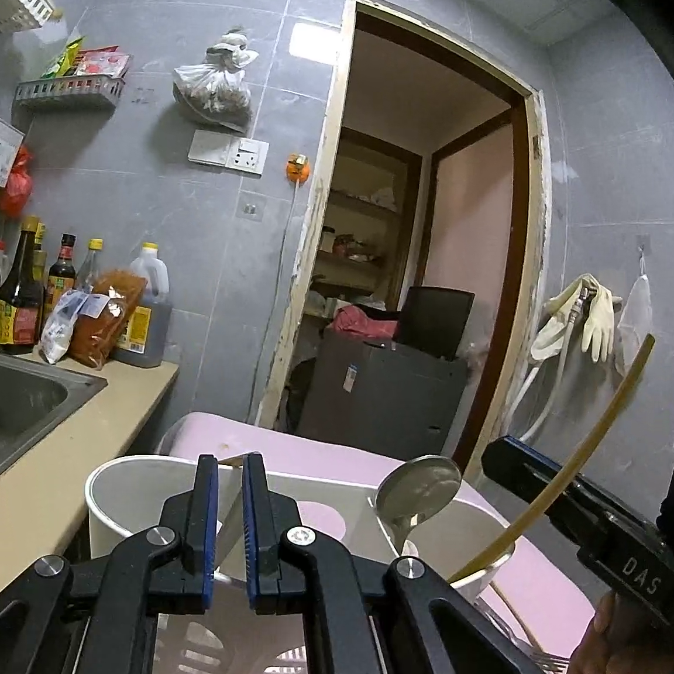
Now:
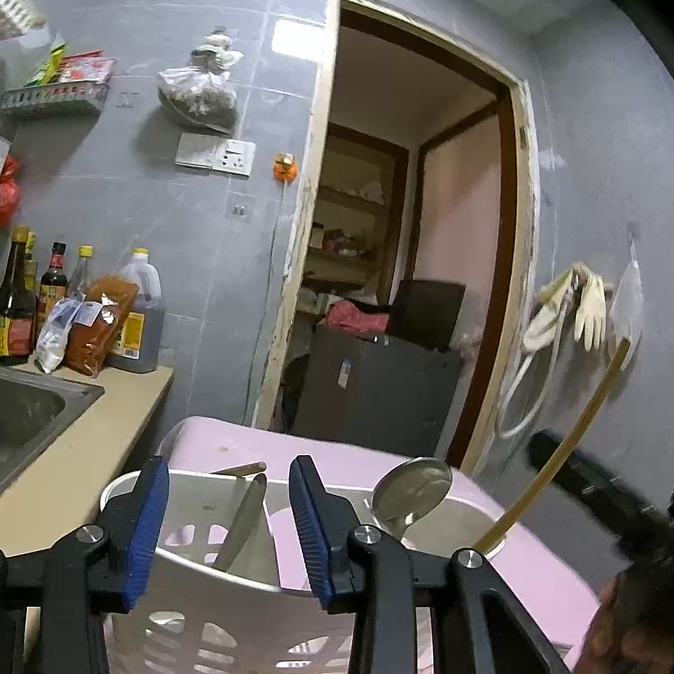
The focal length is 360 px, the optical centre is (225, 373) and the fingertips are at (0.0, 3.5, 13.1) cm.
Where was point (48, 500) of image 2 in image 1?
[43, 487]
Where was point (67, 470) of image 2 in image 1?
[65, 458]
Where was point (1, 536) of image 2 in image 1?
out of view
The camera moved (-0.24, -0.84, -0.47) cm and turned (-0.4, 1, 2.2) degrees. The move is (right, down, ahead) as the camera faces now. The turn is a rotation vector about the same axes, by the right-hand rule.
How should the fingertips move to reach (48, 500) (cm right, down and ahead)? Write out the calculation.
Match in image 1: (43, 487)
Lens distortion: too large to triangulate
Depth by eye ≈ 28.0 cm
Right of the camera ≈ -15.9 cm
Down from the camera ≈ 11.4 cm
From the fingertips = (right, down, depth) − fingertips = (-15.9, 11.4, 28.0) − (0.0, 3.5, 13.1) = (-15.9, 7.9, 14.9) cm
Would the fingertips close on that exact spot? no
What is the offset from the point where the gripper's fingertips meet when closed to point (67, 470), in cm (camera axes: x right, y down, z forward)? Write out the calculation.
Match in image 1: (65, 458)
Lens distortion: too large to triangulate
Depth by eye ≈ 33.5 cm
Right of the camera ≈ -16.3 cm
Down from the camera ≈ 9.9 cm
From the fingertips = (right, down, depth) − fingertips = (-16.3, 9.9, 33.5) − (0.0, 3.5, 13.1) = (-16.3, 6.4, 20.4) cm
Would the fingertips close on that exact spot? no
